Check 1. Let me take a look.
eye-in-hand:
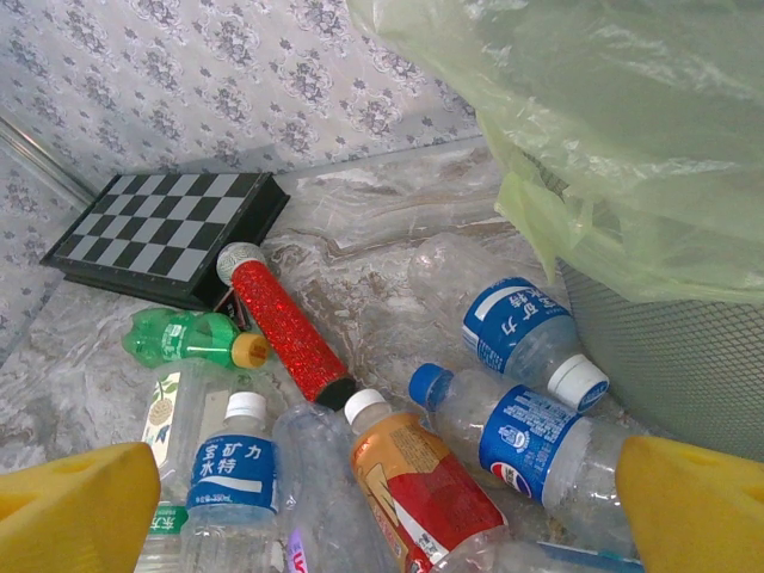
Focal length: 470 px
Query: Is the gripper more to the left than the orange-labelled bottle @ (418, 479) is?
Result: yep
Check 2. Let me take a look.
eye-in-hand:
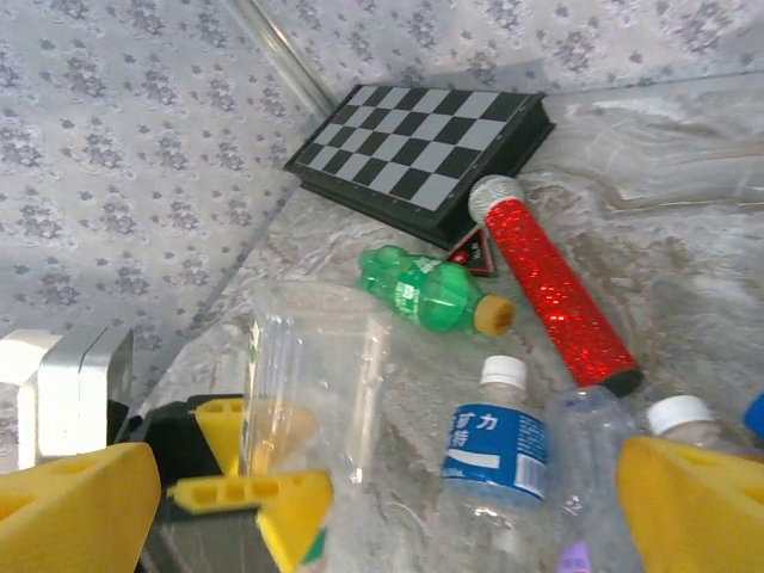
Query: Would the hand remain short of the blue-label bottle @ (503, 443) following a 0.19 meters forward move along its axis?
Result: nope
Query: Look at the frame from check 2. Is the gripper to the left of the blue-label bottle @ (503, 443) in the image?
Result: yep
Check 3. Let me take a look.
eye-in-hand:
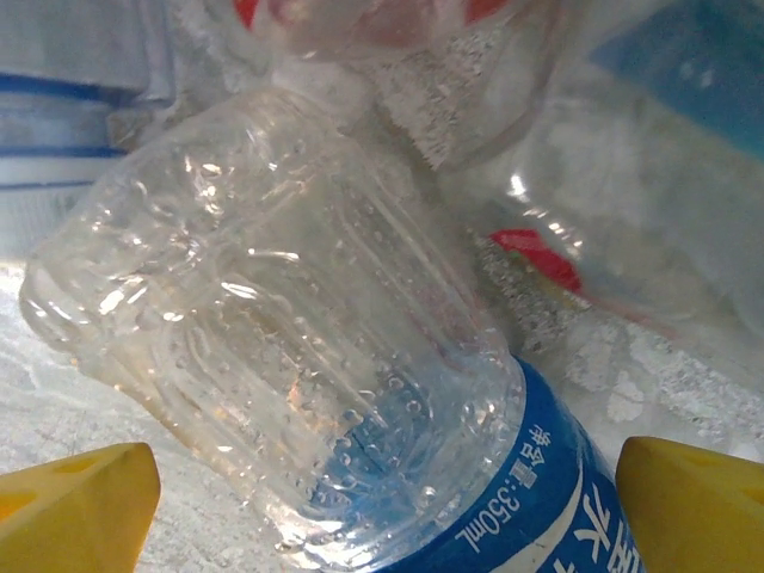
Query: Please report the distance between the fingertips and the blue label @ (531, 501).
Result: 0.03 meters
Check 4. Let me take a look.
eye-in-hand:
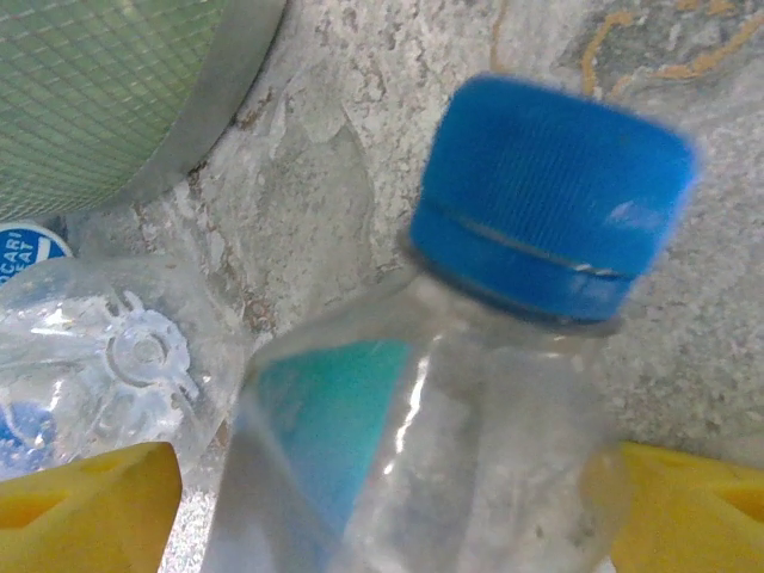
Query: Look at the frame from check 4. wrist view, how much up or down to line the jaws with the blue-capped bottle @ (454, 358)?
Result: 0.02 meters up
